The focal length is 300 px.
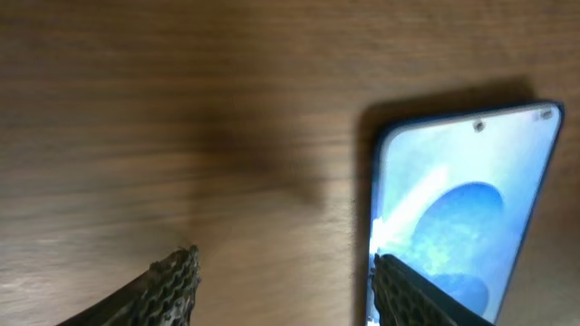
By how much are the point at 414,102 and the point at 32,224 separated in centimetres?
12.3

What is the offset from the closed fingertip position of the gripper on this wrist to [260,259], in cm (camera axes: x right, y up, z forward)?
(-1.0, -0.2, 1.4)

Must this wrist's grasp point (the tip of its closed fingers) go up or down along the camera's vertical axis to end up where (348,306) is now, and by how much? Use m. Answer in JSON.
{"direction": "down", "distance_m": 0.031}

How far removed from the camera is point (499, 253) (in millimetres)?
128

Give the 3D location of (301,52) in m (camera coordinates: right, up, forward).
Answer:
(0.003, 0.032, 0.085)

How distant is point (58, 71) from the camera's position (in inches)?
2.79

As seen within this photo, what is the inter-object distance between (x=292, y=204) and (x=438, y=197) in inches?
2.07

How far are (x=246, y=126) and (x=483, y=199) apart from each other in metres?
0.094

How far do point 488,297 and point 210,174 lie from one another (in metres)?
0.143

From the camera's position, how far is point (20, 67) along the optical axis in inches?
2.70

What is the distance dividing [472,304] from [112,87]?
17.1 cm

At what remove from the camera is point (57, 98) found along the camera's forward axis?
0.073 meters

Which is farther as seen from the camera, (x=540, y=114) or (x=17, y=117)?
(x=540, y=114)

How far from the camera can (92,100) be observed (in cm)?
7.5

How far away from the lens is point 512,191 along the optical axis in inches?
4.48

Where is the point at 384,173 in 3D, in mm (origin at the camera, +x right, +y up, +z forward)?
(31, -3, 96)

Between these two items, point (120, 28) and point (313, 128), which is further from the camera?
point (313, 128)

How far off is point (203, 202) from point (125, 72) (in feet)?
0.141

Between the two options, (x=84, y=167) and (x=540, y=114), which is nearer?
(x=84, y=167)

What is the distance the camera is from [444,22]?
0.093 meters

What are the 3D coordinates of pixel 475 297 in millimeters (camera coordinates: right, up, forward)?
(87, -63, 137)

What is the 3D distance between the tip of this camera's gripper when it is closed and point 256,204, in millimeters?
23

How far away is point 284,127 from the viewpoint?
0.092 meters

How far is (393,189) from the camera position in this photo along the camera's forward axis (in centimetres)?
9.9

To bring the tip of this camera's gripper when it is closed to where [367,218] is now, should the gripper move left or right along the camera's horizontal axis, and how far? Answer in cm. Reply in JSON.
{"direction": "right", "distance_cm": 3.1}
